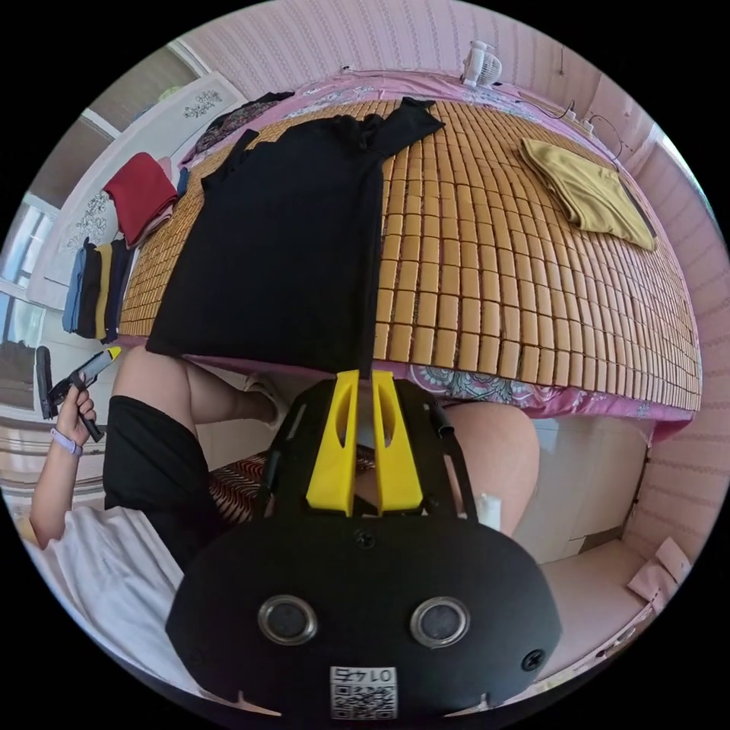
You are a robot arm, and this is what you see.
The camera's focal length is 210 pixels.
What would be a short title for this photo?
Folding clothes on a bed
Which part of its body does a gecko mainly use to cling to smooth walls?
A gecko clings to smooth walls mainly with its toe pads.
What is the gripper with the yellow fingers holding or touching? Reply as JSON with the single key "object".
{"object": "black shirt"}
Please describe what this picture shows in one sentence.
A fisheye view shows a yellow-fingered gripper at the edge of a black shirt spread on a bed covered with a tan tiled mat, with folded clothes nearby and a seated person holding another handheld device.
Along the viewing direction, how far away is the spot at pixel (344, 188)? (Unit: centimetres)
33.1 cm.
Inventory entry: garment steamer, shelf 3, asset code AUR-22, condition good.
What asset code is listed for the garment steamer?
The garment steamer's asset code is AUR-22.
